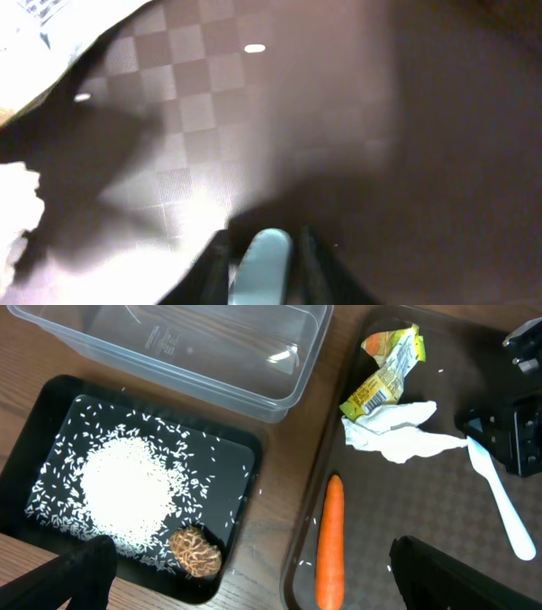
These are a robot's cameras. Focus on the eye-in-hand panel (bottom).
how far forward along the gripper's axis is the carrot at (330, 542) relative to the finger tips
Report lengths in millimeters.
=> Close to 167 mm.
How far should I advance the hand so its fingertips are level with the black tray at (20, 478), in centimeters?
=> Something like 21.8 cm.
